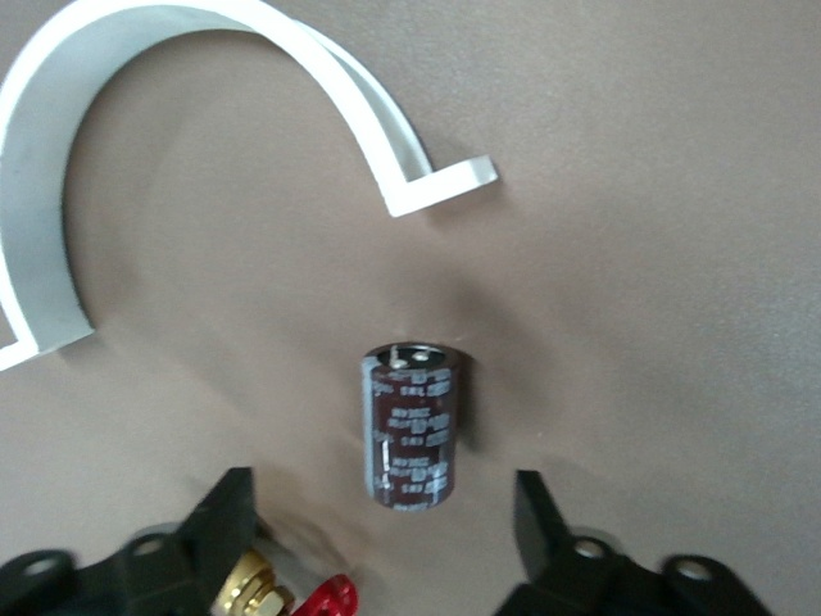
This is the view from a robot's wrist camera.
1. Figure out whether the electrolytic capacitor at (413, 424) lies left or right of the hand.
Right!
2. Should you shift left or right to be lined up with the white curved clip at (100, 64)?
Confirmed: left.
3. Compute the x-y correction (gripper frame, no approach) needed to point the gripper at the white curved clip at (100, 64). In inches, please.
The gripper should go 3.7 in to the left and 5.7 in up.
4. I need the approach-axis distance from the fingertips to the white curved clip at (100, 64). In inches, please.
Still 0.5 in.
